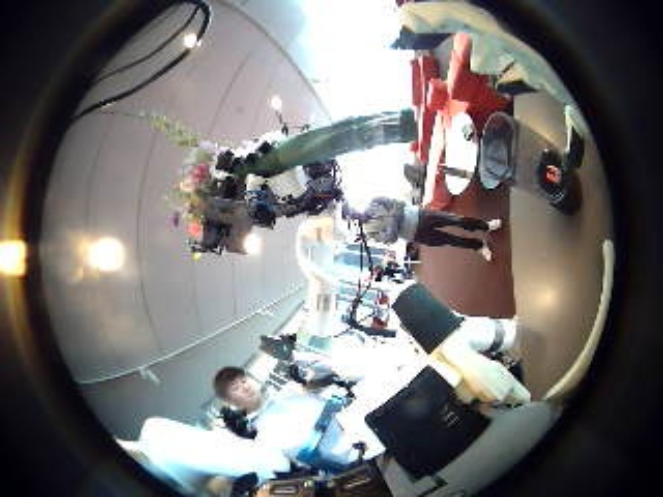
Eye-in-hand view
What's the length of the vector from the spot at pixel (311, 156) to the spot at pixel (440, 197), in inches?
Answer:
Roughly 111.4 inches.
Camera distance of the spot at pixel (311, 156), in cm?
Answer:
Roughly 14.7 centimeters.
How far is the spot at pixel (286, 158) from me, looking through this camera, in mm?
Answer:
Roughly 152 millimeters.
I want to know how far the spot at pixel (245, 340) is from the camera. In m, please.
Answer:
Roughly 2.091 meters.
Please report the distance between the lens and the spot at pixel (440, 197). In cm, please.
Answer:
Roughly 215.6 centimeters.
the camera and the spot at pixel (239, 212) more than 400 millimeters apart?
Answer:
No.
